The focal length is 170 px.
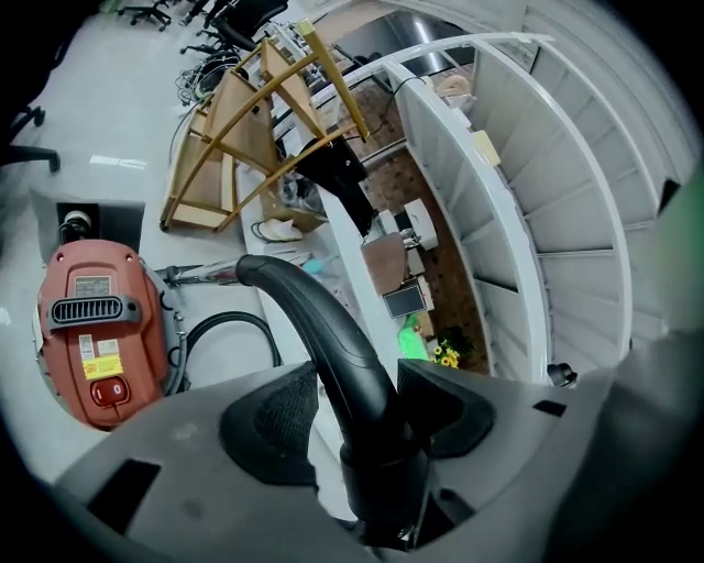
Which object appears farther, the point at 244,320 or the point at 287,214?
the point at 287,214

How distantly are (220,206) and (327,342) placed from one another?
37.64 inches

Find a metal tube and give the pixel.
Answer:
(198, 273)

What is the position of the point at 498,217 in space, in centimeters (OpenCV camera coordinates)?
(34.4, -15.6, 31.3)

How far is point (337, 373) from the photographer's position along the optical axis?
0.081 m

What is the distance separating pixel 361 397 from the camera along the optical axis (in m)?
0.075

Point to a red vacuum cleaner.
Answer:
(99,329)

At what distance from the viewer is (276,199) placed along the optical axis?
0.647 m

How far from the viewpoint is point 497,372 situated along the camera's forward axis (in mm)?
746

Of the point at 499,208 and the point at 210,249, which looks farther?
the point at 210,249

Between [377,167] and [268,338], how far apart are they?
123.3 cm

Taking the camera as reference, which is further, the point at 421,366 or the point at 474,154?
the point at 474,154

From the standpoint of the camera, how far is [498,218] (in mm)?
314

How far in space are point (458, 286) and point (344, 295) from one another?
0.706 metres

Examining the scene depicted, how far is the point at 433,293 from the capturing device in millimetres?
993

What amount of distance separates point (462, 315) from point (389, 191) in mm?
930

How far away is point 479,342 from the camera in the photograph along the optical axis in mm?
902

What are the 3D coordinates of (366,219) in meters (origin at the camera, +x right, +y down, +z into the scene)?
(0.038, -0.212, 0.544)

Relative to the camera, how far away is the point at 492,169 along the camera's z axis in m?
0.297
